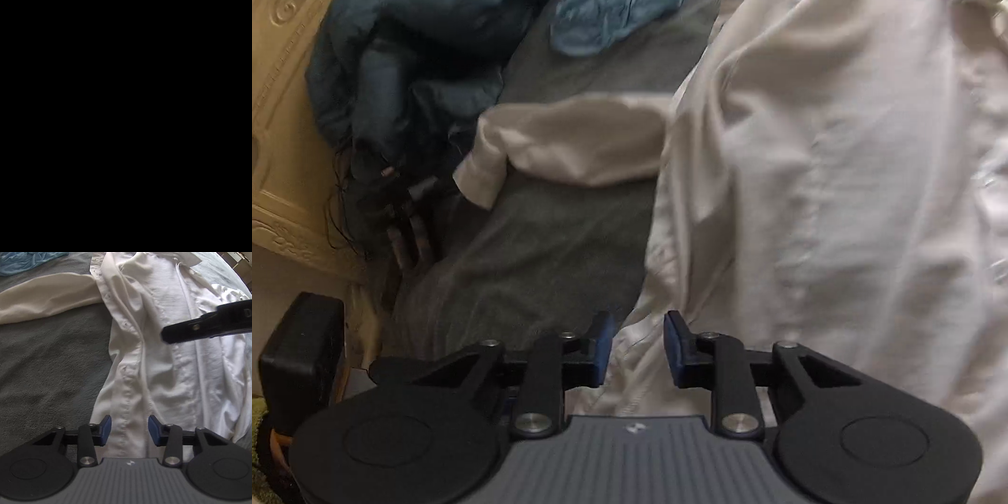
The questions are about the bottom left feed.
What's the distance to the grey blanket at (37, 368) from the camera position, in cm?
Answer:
About 16.6 cm.
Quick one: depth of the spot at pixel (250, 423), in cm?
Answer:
The depth is 23.7 cm.
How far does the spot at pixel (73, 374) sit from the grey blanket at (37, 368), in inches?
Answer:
Straight line: 2.0 in.
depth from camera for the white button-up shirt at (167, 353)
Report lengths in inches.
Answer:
Looks like 8.5 in.
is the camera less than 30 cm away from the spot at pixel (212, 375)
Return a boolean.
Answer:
True
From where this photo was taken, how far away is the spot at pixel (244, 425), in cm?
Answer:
It's about 22.3 cm away.
